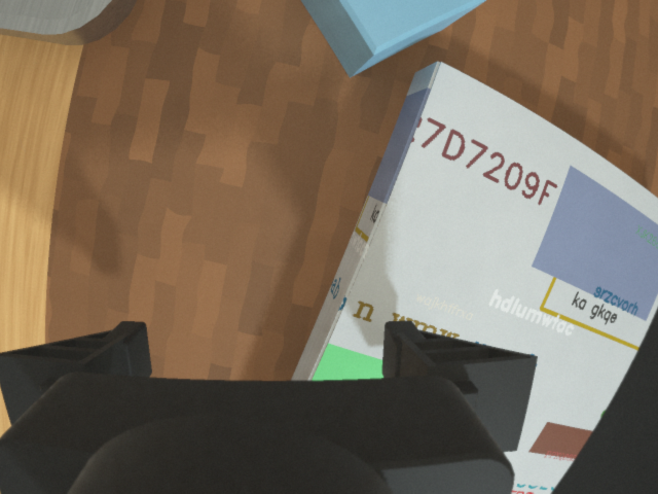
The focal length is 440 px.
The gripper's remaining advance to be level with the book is 0.8 centimetres.
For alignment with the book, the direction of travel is right.
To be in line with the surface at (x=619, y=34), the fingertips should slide 16.2 centimetres to the right.
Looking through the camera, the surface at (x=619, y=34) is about 15.1 centimetres away.
